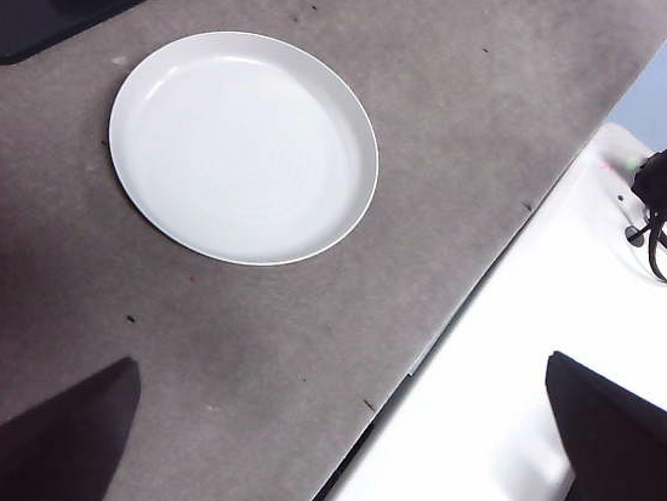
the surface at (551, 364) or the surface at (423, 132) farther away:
surface at (423, 132)
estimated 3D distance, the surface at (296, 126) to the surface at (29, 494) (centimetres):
35.8
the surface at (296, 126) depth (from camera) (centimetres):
42.0
